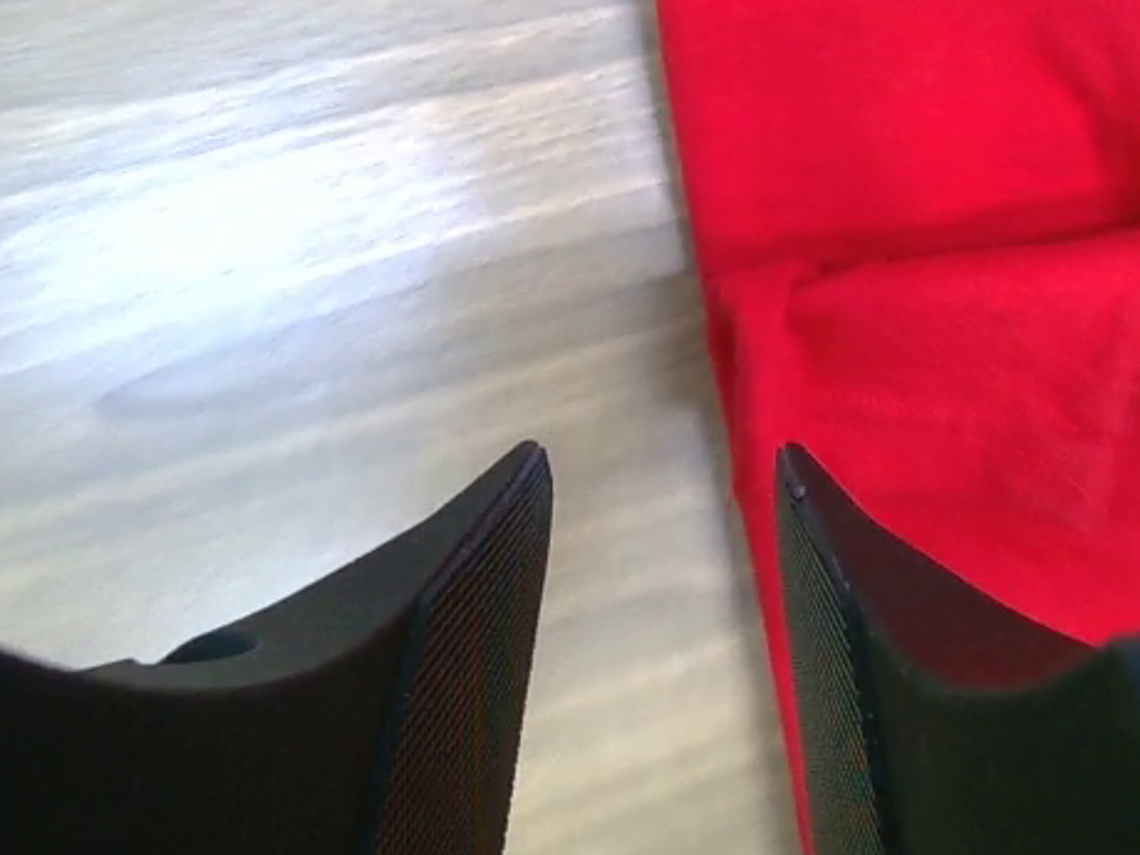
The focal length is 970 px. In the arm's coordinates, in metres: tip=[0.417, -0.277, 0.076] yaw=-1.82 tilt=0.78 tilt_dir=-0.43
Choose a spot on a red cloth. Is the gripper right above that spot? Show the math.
Red cloth: pixel (1074, 60)
Going straight down, the gripper lands at: (623, 392)
Error right in the picture ≈ 0.097 m
Error up in the picture ≈ 0.069 m
Picture right, in the arm's axes = (cos(yaw), sin(yaw)) = (cos(-1.82), sin(-1.82)) = (-0.247, -0.969)
Picture up, in the arm's axes = (-sin(yaw), cos(yaw)) = (0.969, -0.247)
Move = error right * picture right + error up * picture up = 0.097 * (-0.247, -0.969) + 0.069 * (0.969, -0.247) = (0.043, -0.111) m
New position = tip + move = (0.417, -0.277) + (0.043, -0.111) = (0.460, -0.388) m
Distance to move = sqrt(0.043^2 + (-0.111)^2) = 0.119 m
Lined up (within 0.02 m)? 0.119 >= 0.02, so no
